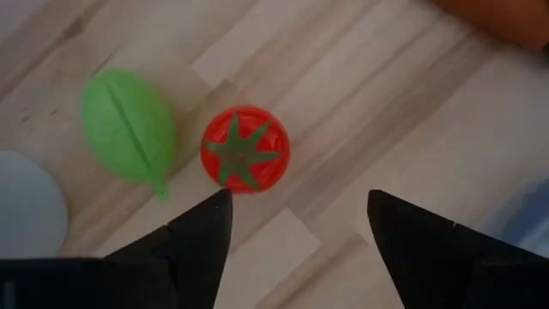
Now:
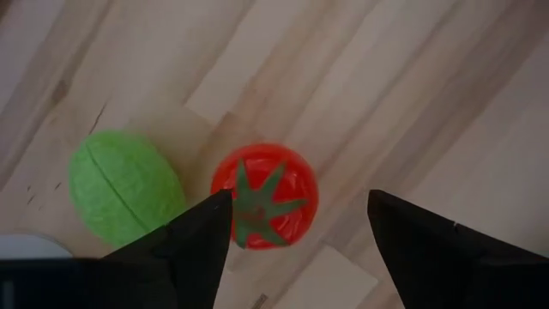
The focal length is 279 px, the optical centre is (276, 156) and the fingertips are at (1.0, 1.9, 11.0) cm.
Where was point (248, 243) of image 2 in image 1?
[227, 183]
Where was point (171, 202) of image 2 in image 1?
[168, 140]
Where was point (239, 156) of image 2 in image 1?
[234, 111]
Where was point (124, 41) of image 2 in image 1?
out of view
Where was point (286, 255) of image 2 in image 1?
[255, 206]
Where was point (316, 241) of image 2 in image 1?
[279, 201]
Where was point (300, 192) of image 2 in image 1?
[277, 150]
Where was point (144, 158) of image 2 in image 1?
[152, 99]
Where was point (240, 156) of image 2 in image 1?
[235, 111]
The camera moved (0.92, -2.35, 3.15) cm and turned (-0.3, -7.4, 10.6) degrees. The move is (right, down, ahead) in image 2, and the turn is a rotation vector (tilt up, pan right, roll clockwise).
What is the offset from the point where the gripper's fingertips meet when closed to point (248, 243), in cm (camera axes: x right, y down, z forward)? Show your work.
Same point in image 1: (227, 183)
Lens distortion: small
Without the rotation = (227, 183) rotated by (0.3, 7.4, -10.6) degrees = (269, 186)
Disparity in y = 186 - 243 = -57 px
Pixels from centre = 186 - 156 = 30 px
Depth = (focal length × move down - pixels from centre × move ahead) / disparity = (279 × (-2.35) - 30 × 3.15) / (-57) = (-655.65 - 94.5) / (-57) = -750.15 / (-57) = 13.2 cm
Right of the camera = (x - centre x) × depth / focal length = (248 - 276) × 13.2 / 279 = -1.3 cm
Down from the camera = (y - centre y) × depth / focal length = (243 - 156) × 13.2 / 279 = 4.1 cm
From the fingertips = (right, down, depth) - fingertips = (-1.3, 4.1, 13.2) - (1.0, 1.9, 11.0) = (-2.3, 2.2, 2.2) cm
Is that point where the fingertips would close? no
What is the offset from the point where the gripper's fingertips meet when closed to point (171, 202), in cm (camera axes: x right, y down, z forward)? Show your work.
Same point in image 1: (168, 140)
Lens distortion: small
Without the rotation = (168, 140) rotated by (0.3, 7.4, -10.6) degrees = (206, 155)
Disparity in y = 155 - 202 = -47 px
Pixels from centre = 155 - 156 = -1 px
Depth = (focal length × move down - pixels from centre × move ahead) / disparity = (279 × (-2.35) - (-1) × 3.15) / (-47) = (-655.65 - (-3.15)) / (-47) = -652.5 / (-47) = 13.9 cm
Right of the camera = (x - centre x) × depth / focal length = (171 - 276) × 13.9 / 279 = -5.2 cm
Down from the camera = (y - centre y) × depth / focal length = (202 - 156) × 13.9 / 279 = 2.3 cm
From the fingertips = (right, down, depth) - fingertips = (-5.2, 2.3, 13.9) - (1.0, 1.9, 11.0) = (-6.2, 0.4, 2.9) cm
Is that point where the fingertips would close? no
